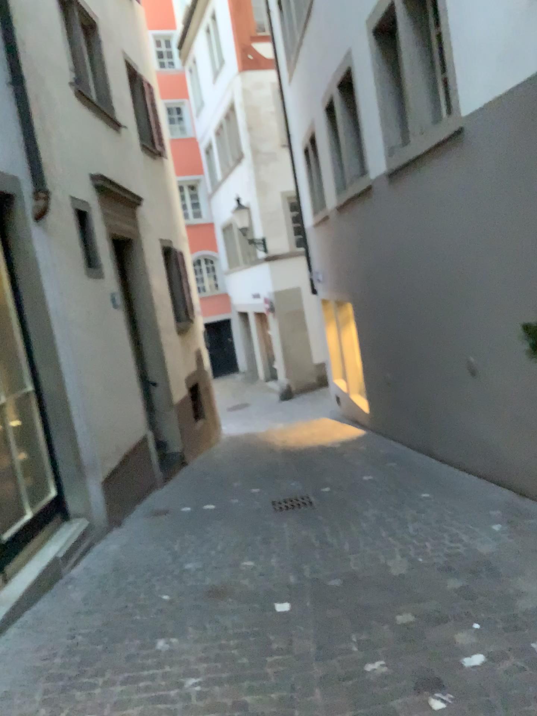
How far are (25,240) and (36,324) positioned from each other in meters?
0.65

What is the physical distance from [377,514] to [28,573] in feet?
8.30

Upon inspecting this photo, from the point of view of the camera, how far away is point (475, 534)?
3846 millimetres

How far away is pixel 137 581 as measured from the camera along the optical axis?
12.9 feet

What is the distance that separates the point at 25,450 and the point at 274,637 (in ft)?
7.99

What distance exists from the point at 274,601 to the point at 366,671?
94cm

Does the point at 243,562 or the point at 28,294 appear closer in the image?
the point at 243,562

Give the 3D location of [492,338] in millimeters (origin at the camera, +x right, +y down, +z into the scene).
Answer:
(1683, -88, 4500)

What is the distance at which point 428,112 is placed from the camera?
4828 millimetres

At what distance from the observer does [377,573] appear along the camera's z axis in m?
3.51

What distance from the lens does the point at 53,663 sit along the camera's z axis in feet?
9.69

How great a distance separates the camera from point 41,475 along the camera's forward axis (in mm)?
4668

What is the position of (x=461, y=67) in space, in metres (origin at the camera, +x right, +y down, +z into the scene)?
(1.36, -1.99, 4.23)

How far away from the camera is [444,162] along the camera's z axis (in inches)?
185

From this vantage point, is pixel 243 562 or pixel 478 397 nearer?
pixel 243 562

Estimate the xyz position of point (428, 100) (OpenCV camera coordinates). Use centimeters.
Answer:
(129, -199, 481)

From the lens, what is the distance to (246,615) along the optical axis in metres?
3.23

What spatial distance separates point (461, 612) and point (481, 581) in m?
0.36

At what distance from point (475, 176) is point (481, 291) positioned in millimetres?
835

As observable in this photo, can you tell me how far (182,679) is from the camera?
2660 mm
